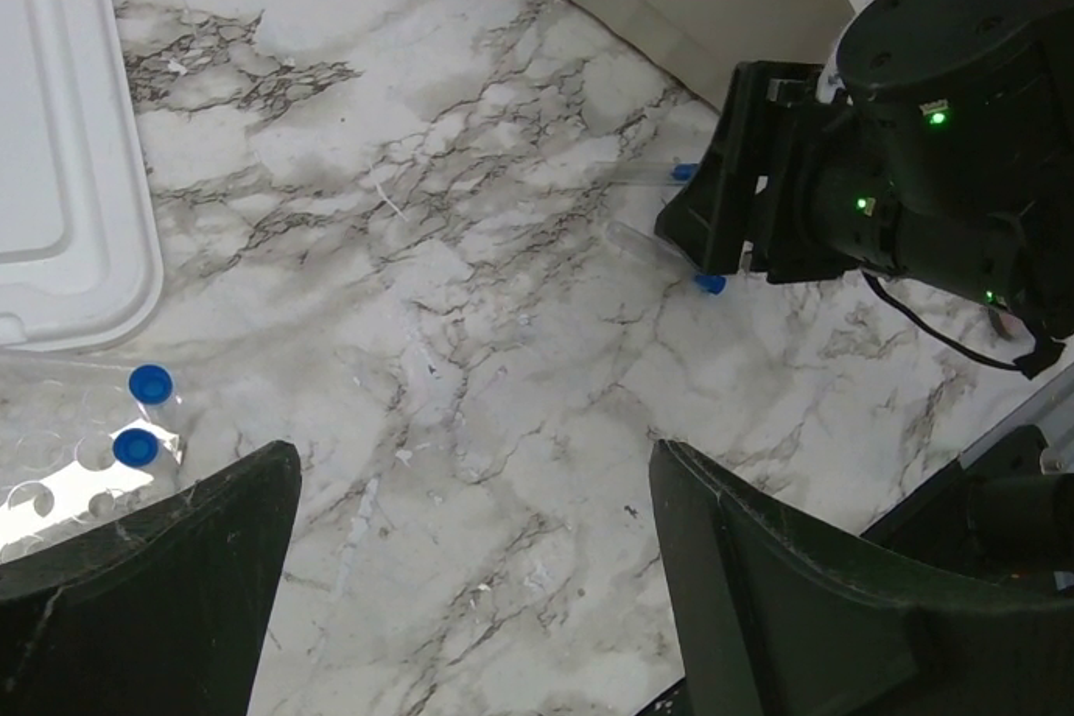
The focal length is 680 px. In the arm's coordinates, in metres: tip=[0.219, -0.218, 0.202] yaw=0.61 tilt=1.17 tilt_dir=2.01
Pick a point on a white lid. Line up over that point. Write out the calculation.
White lid: pixel (2, 254)
Going straight down, the gripper lands at: (342, 509)
Offset right in the picture ≈ -0.146 m
Offset up in the picture ≈ 0.098 m
Picture right, in the arm's axes = (cos(yaw), sin(yaw)) = (cos(0.61), sin(0.61)) = (0.820, 0.573)
Picture up, in the arm's axes = (-sin(yaw), cos(yaw)) = (-0.573, 0.820)
Move = offset right × picture right + offset up × picture up = -0.146 × (0.820, 0.573) + 0.098 × (-0.573, 0.820) = (-0.176, -0.003) m
Goal = tip + move = (0.219, -0.218) + (-0.176, -0.003) = (0.043, -0.221) m
Length of the move = √((-0.176)² + (-0.003)²) = 0.176 m
Lined up before moving (within 0.02 m)? 0.176 ≥ 0.02, so no
